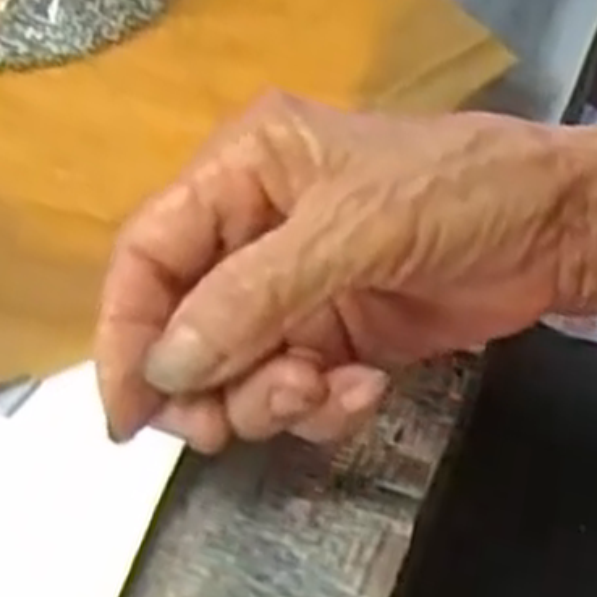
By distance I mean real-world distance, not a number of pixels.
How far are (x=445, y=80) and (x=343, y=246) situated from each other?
0.426 ft

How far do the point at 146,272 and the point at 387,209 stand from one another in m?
0.061

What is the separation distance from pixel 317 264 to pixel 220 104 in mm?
152

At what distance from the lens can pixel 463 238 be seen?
10.66 inches

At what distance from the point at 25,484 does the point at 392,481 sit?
92 mm

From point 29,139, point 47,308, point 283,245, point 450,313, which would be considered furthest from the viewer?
point 29,139

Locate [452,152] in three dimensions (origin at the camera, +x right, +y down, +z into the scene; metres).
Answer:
(0.034, -0.032, 0.274)

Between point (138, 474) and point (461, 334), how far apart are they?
0.288ft

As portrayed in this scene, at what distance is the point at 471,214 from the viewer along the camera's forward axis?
270mm

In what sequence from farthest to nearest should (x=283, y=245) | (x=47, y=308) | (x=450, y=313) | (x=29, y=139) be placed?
(x=29, y=139) > (x=47, y=308) > (x=450, y=313) > (x=283, y=245)

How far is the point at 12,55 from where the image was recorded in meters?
0.415

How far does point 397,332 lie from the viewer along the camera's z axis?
0.306 m

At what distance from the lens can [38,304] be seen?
0.348 meters

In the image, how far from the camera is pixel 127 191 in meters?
0.381

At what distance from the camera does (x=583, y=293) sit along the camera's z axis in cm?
30.2

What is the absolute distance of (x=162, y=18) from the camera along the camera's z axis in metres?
0.423

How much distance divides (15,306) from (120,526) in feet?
0.232

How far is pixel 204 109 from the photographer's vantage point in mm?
402

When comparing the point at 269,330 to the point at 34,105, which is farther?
the point at 34,105

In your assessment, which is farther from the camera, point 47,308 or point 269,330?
point 47,308

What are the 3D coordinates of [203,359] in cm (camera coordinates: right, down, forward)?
(-2.1, 1.3, 27.7)

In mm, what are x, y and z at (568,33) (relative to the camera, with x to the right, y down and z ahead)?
(90, -88, 406)
